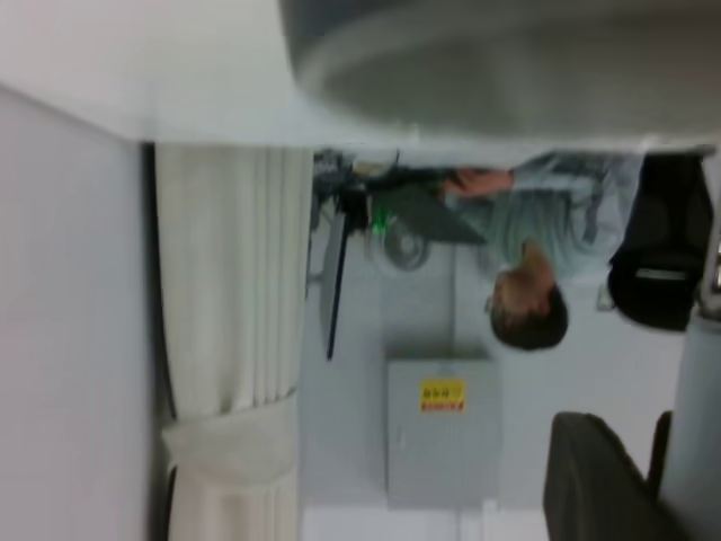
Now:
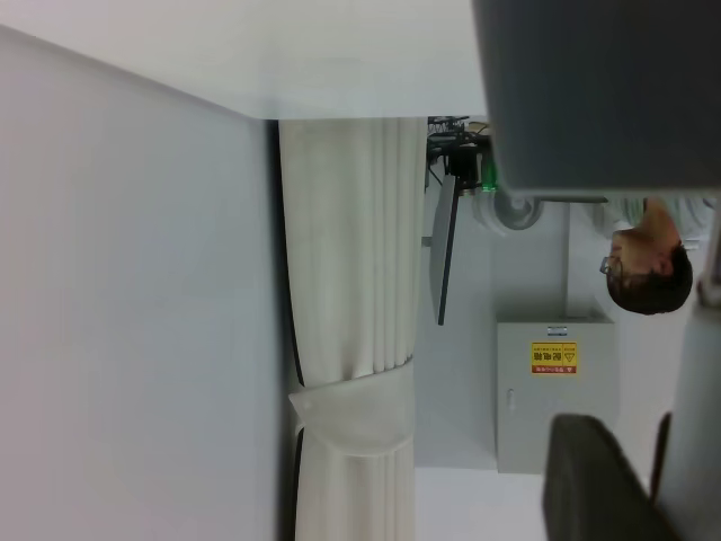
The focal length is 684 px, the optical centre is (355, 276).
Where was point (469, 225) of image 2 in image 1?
[361, 265]
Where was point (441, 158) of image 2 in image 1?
[331, 197]
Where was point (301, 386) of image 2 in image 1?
[174, 419]
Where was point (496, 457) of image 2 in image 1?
[386, 493]
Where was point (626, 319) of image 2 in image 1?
[508, 358]
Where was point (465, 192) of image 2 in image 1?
[356, 232]
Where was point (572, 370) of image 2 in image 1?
[460, 407]
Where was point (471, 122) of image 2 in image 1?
[359, 162]
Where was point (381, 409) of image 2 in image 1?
[260, 444]
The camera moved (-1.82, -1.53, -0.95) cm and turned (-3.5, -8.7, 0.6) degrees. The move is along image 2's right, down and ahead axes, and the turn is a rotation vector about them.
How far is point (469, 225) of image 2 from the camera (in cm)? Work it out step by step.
Match in image 1: (361, 265)
Lens distortion: small
With the camera's turn undone = (361, 265) rotated by (3.5, 8.7, -0.6) degrees = (466, 222)
Parallax in x = 466 - 469 = -3 px, too small to triangulate
Depth ≈ 354.8 cm
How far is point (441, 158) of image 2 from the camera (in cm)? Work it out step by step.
Match in image 1: (331, 197)
Lens distortion: small
With the camera's turn undone = (331, 197) rotated by (3.5, 8.7, -0.6) degrees = (434, 153)
Parallax in x = 434 - 441 = -7 px, too small to triangulate
Depth ≈ 226.9 cm
